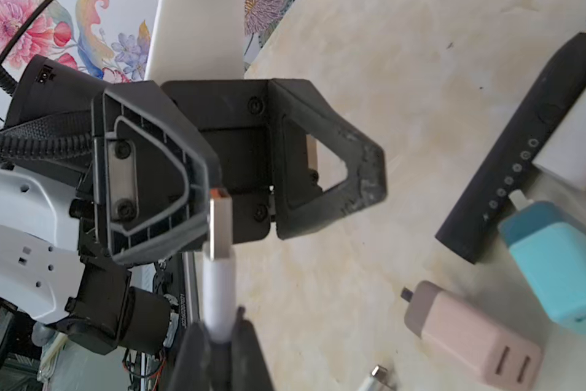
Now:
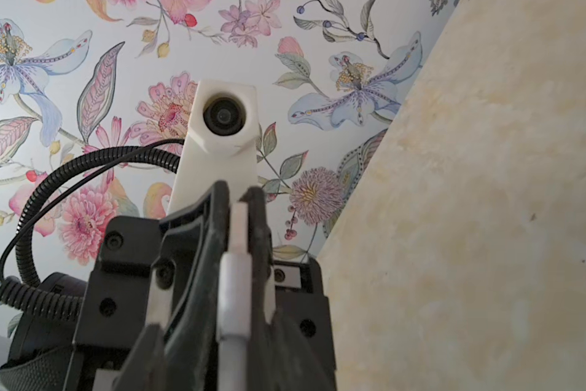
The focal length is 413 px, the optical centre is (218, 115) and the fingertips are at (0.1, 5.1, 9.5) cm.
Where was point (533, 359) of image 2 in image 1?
[418, 163]
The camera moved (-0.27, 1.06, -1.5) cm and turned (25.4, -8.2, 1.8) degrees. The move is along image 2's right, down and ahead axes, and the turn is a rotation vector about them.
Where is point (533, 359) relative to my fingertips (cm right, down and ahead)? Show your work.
In image 1: (418, 163)
Lens distortion: small, but non-square pixels can throw off triangulation
Depth by eye ≈ 25.2 cm
Right of the camera ≈ 19.3 cm
Down from the camera ≈ 14.0 cm
From the fingertips = (right, down, depth) - fingertips = (19.3, 14.0, 25.2) - (0.1, 5.1, 9.5) = (19.2, 8.9, 15.7) cm
Would closing now pinch that exact spot? no
